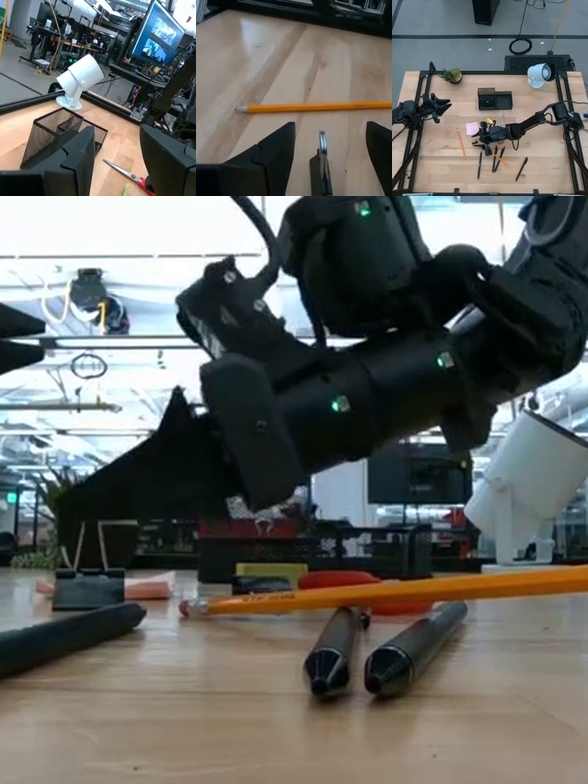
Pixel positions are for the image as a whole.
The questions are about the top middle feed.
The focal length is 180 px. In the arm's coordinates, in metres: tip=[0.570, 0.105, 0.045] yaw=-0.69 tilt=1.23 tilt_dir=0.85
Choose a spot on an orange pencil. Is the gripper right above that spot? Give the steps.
Orange pencil: pixel (322, 107)
Where the gripper would land: (321, 164)
Offset right in the picture ≈ 0.004 m
Offset up in the picture ≈ 0.066 m
Picture right, in the arm's axes = (cos(yaw), sin(yaw)) = (cos(-0.69), sin(-0.69)) = (0.771, -0.637)
Picture up, in the arm's axes = (-sin(yaw), cos(yaw)) = (0.637, 0.771)
Move = offset right × picture right + offset up × picture up = 0.004 × (0.771, -0.637) + 0.066 × (0.637, 0.771) = (0.045, 0.048) m
Target = tip + move = (0.570, 0.105) + (0.045, 0.048) = (0.615, 0.153) m
Length of the move = √(0.045² + 0.048²) = 0.066 m
Lined up (within 0.02 m)? 0.066 ≥ 0.02, so no
